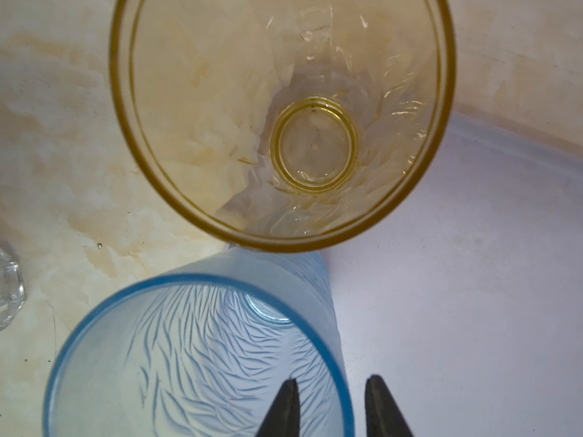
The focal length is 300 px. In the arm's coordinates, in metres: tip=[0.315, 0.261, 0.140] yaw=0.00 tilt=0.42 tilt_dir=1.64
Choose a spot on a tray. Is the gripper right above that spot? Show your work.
Tray: at (556, 304)
Where the gripper would land: (328, 393)
Error right in the image ≈ 0.161 m
Error up in the image ≈ -0.012 m (as if seen from straight overhead; perspective puts the point's pixel above the landing spot)
Image right, in the arm's axes = (cos(yaw), sin(yaw)) = (cos(0.00), sin(0.00)) = (1.000, 0.000)
Image up, in the arm's axes = (-sin(yaw), cos(yaw)) = (0.000, 1.000)
Move = error right · image right + error up · image up = 0.161 · (1.000, 0.000) + (-0.012) · (0.000, 1.000) = (0.161, -0.012) m
Target = tip + move = (0.315, 0.261) + (0.161, -0.012) = (0.476, 0.249) m
Distance to move = √(0.161² + (-0.012)²) = 0.161 m
Lined up (within 0.02 m)? 0.161 ≥ 0.02, so no
